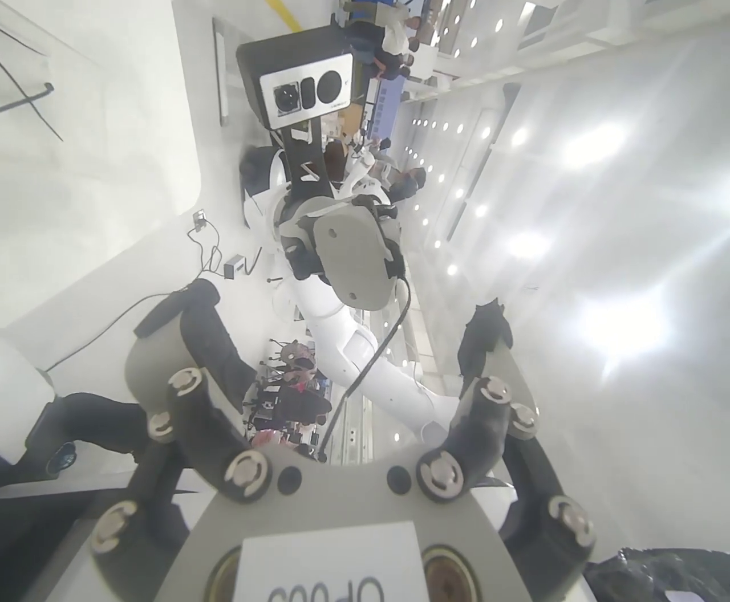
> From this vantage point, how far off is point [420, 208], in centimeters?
Around 700.1 cm.
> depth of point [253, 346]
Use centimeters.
Looks like 342.6 cm.
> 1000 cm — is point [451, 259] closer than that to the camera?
yes
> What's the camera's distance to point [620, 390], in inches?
Close to 128.2 in.
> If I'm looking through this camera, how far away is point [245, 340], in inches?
Close to 120.9 in.
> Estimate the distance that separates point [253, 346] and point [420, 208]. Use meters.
5.751 m
